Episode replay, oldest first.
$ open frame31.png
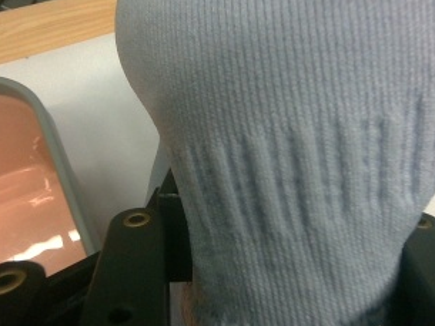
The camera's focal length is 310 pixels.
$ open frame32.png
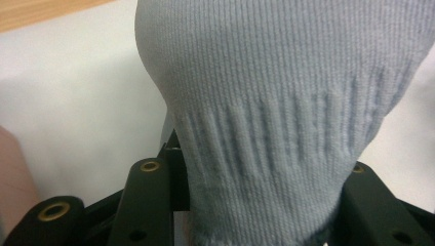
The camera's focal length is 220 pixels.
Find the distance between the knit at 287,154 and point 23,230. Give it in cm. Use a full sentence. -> From the knit at 287,154 to point 23,230 it is 7cm.
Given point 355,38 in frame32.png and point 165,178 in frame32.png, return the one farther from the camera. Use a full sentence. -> When point 355,38 in frame32.png and point 165,178 in frame32.png are compared by camera distance, the farther is point 165,178 in frame32.png.
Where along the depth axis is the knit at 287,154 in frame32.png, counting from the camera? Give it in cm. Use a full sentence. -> Looking through the camera, the knit at 287,154 in frame32.png is about 6cm away.
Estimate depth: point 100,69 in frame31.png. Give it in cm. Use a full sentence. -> The scene depth at point 100,69 in frame31.png is 29cm.
